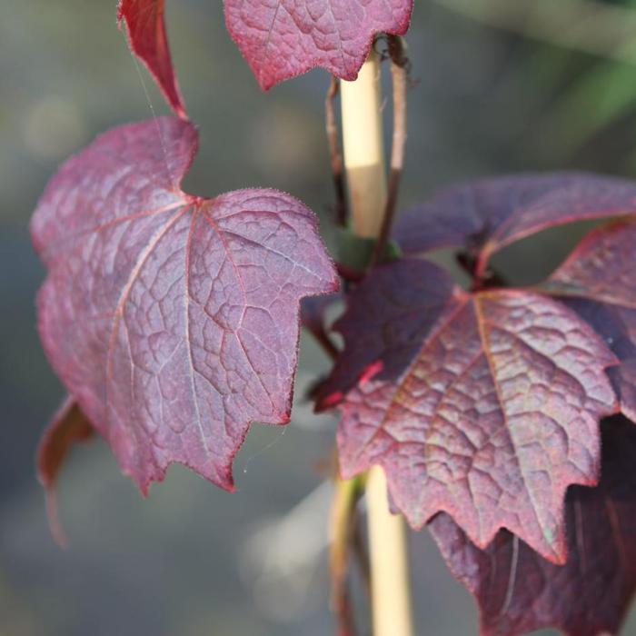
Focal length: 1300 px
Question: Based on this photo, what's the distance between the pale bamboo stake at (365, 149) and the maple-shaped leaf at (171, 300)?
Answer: 62 millimetres

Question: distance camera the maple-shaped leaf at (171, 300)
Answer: 264 millimetres

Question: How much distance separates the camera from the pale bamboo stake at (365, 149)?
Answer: 296 millimetres

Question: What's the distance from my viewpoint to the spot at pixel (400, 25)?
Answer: 244 millimetres

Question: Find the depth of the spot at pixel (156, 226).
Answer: 273 millimetres

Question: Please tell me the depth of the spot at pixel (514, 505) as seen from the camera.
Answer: 270 millimetres

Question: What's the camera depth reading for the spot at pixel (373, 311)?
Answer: 294 millimetres

